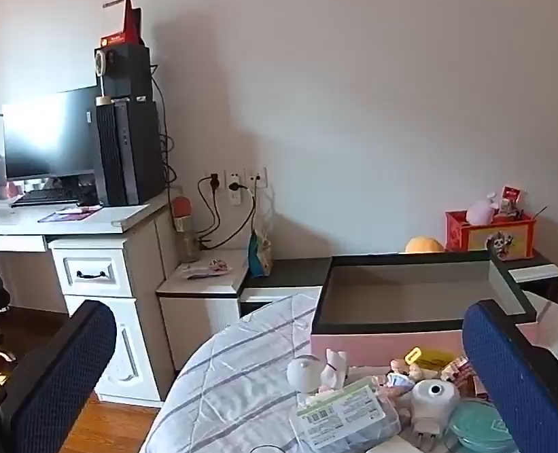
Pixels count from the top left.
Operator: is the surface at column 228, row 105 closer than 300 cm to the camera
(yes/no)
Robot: Yes
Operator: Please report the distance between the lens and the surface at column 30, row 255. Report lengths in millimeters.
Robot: The depth is 1976 mm.
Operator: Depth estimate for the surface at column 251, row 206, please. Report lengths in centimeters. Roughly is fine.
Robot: It's 172 cm away.
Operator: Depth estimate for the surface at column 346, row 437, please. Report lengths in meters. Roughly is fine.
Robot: The surface at column 346, row 437 sits about 0.33 m away.
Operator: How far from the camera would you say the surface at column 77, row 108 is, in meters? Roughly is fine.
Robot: The camera is 1.55 m from the surface at column 77, row 108.
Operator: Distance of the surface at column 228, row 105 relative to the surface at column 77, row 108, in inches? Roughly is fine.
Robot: The distance is about 25 in.
